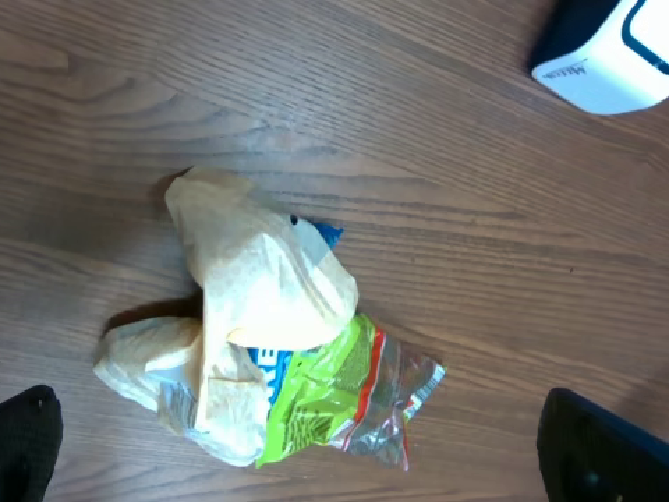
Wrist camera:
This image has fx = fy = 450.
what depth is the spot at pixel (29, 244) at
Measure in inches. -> 11.1 inches
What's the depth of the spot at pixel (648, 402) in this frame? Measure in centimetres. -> 54.4 centimetres
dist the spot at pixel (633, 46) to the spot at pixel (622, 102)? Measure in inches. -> 2.1 inches
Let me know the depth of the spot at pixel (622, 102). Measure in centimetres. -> 36.9 centimetres
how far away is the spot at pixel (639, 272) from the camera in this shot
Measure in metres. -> 0.482 metres
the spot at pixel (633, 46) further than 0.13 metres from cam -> yes
